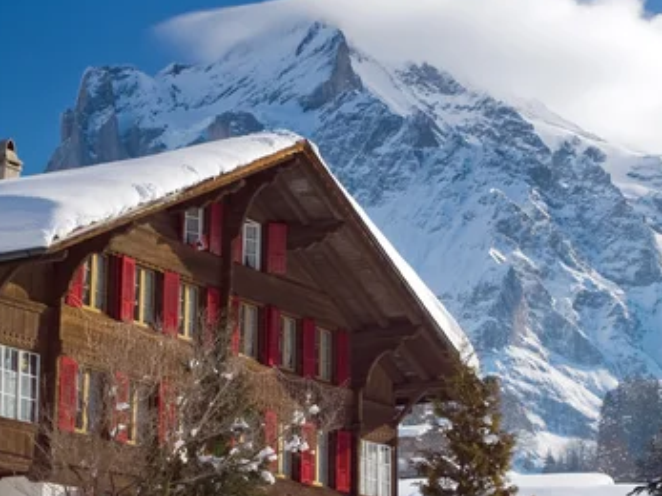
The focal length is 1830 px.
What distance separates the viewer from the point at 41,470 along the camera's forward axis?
101ft

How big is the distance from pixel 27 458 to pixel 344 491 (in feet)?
34.9

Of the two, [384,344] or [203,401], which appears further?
[384,344]

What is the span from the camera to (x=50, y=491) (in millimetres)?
31212

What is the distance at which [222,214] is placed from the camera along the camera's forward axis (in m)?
36.7

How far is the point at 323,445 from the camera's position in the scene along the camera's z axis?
39677mm

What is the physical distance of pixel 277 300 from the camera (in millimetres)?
38042

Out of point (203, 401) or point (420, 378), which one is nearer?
point (203, 401)

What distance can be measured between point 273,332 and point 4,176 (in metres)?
7.07

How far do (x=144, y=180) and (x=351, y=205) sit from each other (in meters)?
6.88

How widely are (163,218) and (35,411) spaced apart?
5.50 meters

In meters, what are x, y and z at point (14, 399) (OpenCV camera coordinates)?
(-5.36, 2.57, 30.85)

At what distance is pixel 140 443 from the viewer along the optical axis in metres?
29.4

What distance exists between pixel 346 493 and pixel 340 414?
1.85 meters

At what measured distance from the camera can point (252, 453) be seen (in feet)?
95.5

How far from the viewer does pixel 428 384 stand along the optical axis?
42557 millimetres

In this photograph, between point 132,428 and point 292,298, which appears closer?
point 132,428

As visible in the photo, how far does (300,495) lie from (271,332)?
136 inches

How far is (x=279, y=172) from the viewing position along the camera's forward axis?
36.6m

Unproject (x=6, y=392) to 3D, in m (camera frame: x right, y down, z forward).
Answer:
(-5.47, 2.43, 30.72)

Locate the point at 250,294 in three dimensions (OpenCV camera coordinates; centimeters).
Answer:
(-163, 95, 3722)
